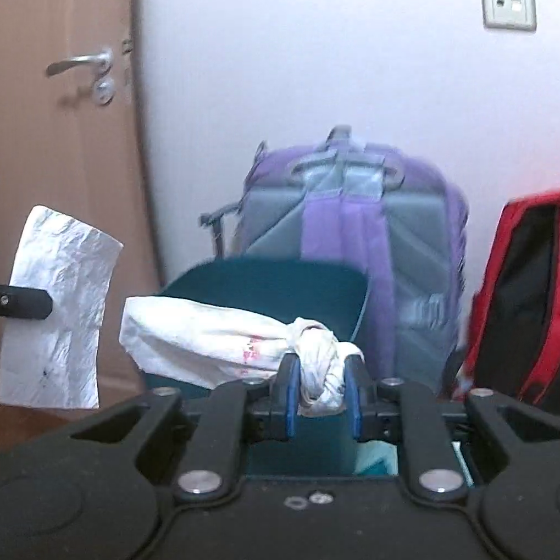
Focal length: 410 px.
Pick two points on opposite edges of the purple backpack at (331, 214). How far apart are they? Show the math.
True size ≈ 35.1 cm
Endpoints: (256, 156), (458, 314)
Apparent size = √((458 - 256)² + (314 - 156)²) = 256 px
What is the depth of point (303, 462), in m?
0.343
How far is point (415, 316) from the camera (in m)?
0.531
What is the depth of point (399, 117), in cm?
60.7
